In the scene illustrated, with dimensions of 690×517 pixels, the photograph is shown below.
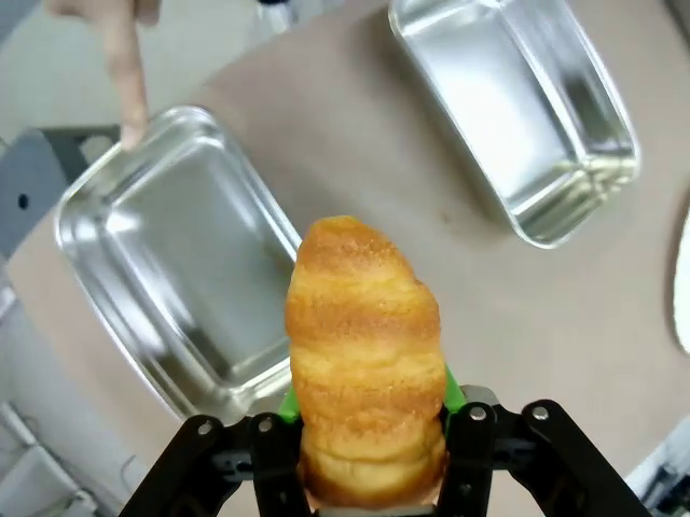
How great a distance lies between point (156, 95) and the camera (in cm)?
105.0

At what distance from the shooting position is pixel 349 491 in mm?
92

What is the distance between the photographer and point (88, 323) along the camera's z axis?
0.254 meters

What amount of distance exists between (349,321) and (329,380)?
0.017 meters

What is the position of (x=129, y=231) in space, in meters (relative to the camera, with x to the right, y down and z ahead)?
(-0.150, -0.023, 0.245)

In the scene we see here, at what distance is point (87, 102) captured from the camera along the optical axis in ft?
3.342

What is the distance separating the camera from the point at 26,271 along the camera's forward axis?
9.47 inches

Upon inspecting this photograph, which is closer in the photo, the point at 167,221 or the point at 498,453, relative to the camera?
the point at 498,453

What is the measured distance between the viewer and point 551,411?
0.096 metres

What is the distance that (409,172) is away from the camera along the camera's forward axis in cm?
26.0

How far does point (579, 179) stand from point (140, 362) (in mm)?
333

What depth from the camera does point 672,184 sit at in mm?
287

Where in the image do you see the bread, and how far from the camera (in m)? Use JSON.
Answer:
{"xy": [366, 345], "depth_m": 0.100}

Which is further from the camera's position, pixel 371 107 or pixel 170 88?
pixel 170 88

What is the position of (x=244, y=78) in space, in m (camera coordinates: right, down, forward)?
(-0.068, -0.125, 0.237)

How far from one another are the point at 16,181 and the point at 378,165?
0.821m

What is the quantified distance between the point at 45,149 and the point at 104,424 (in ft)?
3.423
